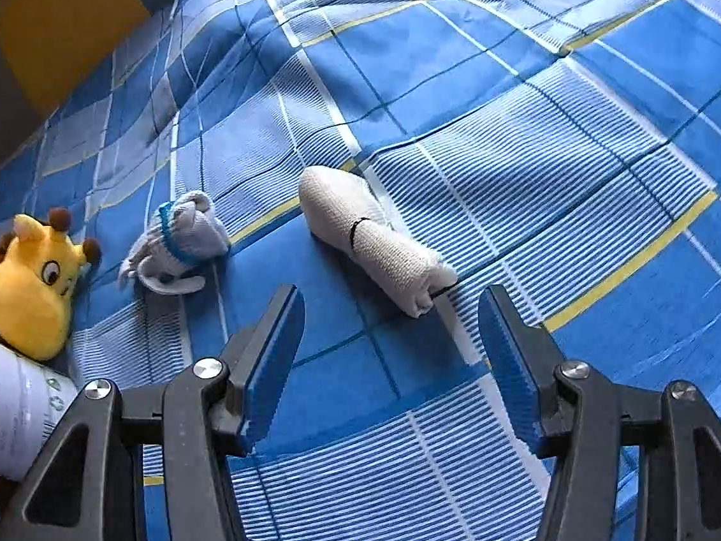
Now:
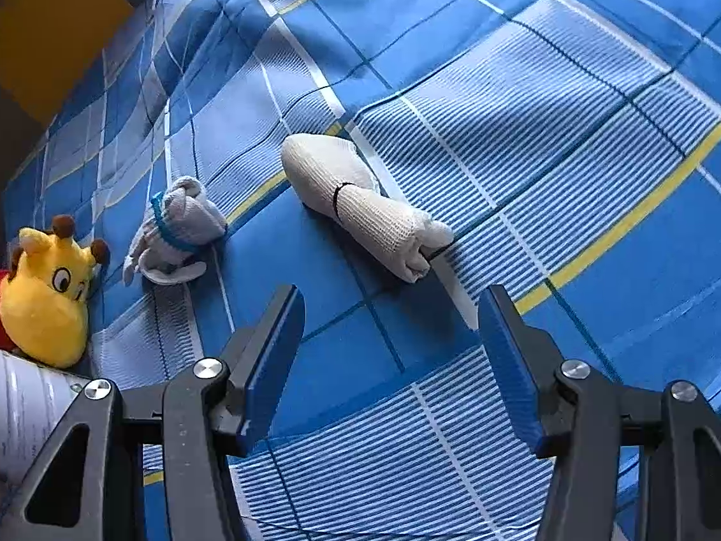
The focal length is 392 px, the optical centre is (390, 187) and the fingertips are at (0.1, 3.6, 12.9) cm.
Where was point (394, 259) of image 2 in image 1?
[404, 294]
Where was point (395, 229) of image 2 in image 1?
[410, 265]
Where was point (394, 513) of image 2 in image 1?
[381, 534]
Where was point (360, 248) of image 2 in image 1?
[368, 280]
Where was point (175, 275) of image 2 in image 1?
[173, 286]
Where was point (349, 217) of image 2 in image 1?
[365, 250]
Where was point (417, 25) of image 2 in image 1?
[436, 76]
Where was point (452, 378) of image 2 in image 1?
[446, 408]
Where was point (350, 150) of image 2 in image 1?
[364, 187]
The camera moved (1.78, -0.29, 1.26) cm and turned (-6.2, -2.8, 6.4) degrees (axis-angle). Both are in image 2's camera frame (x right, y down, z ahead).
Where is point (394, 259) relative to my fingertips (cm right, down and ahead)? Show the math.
Same point in image 1: (404, 294)
Lens distortion: small
Without the rotation = (404, 294) rotated by (6.2, 2.8, -6.4) degrees = (432, 247)
Parallax in x = 432 - 394 = 38 px
Pixels from centre = 432 - 390 = 42 px
Depth = (focal length * move right - pixels from centre * move ahead) / parallax = (392 * 1.78 - 42 * 1.26) / 38 = (697.76 - 52.92) / 38 = 644.84 / 38 = 17.0 cm
Right of the camera = (x - centre x) * depth / focal length = (394 - 390) * 17.0 / 392 = 0.2 cm
Down from the camera = (y - centre y) * depth / focal length = (259 - 187) * 17.0 / 392 = 3.1 cm
Offset = (right, down, depth) - fingertips = (0.2, 3.1, 17.0) - (0.1, 3.6, 12.9) = (0.1, -0.5, 4.1) cm
Between the fingers? no
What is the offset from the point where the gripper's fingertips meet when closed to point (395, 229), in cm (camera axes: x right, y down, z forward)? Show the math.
Same point in image 1: (410, 265)
Lens distortion: small
Without the rotation = (410, 265) rotated by (6.2, 2.8, -6.4) degrees = (435, 218)
Parallax in x = 435 - 395 = 40 px
Pixels from centre = 435 - 390 = 45 px
Depth = (focal length * move right - pixels from centre * move ahead) / parallax = (392 * 1.78 - 45 * 1.26) / 40 = (697.76 - 56.7) / 40 = 641.06 / 40 = 16.0 cm
Right of the camera = (x - centre x) * depth / focal length = (395 - 390) * 16.0 / 392 = 0.2 cm
Down from the camera = (y - centre y) * depth / focal length = (229 - 187) * 16.0 / 392 = 1.7 cm
Offset = (right, down, depth) - fingertips = (0.2, 1.7, 16.0) - (0.1, 3.6, 12.9) = (0.1, -1.9, 3.1) cm
Between the fingers? no
